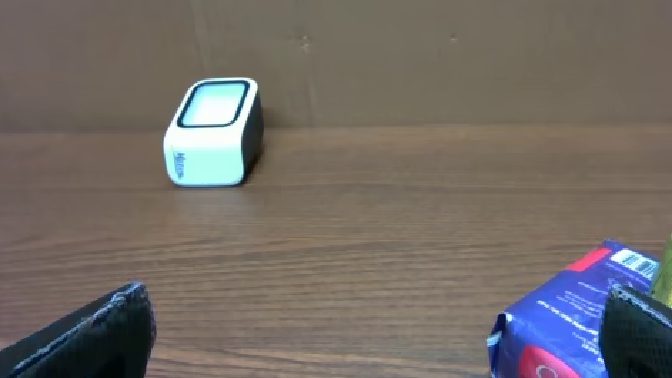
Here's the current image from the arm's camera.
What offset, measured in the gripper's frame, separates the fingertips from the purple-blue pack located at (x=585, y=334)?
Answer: Right 10.7cm, then down 11.7cm, then forward 10.1cm.
